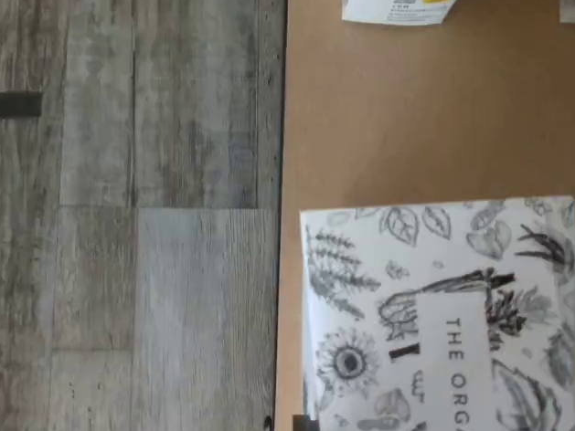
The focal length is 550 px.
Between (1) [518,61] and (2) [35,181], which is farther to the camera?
(2) [35,181]

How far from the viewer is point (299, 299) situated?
306mm

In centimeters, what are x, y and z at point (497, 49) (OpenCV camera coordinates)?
(12.3, -9.7, 32.4)

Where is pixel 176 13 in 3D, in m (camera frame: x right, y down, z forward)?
(-0.079, -0.145, 0.401)

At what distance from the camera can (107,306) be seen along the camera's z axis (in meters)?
0.376

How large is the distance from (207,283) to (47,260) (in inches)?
4.32

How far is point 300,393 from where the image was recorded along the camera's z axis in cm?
30.1

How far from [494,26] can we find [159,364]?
300 millimetres

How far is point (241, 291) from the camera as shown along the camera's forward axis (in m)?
0.380

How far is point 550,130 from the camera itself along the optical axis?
0.320 metres

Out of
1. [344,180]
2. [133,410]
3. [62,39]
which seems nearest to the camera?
[344,180]

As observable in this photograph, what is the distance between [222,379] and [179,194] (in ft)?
0.427

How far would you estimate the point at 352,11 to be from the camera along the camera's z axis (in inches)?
12.24

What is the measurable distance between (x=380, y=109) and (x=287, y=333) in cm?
13.9

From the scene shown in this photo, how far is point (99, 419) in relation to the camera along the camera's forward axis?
14.47 inches

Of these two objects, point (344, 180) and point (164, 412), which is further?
point (164, 412)

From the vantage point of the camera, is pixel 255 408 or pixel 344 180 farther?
pixel 255 408

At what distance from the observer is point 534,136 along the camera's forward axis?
0.319 meters

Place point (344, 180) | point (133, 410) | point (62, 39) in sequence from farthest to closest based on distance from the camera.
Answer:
1. point (62, 39)
2. point (133, 410)
3. point (344, 180)

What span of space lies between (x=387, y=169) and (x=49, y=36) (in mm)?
260

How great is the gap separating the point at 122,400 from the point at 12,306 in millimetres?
98

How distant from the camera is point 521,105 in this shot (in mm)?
321

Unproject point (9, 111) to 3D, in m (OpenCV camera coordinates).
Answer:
(-0.194, -0.072, 0.391)
